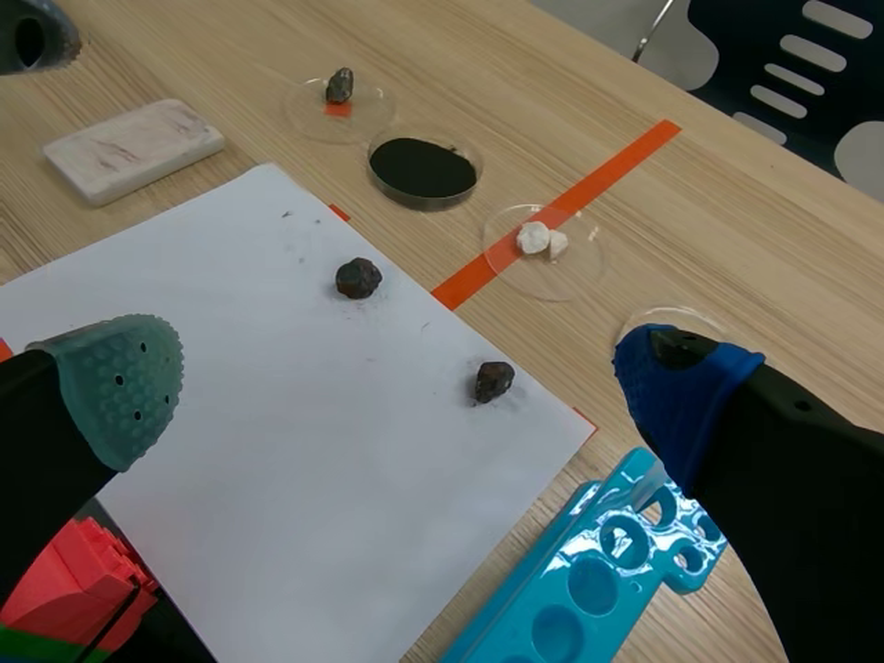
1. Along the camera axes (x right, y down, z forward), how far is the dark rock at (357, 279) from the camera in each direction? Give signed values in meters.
(-0.058, -0.030, 0.335)
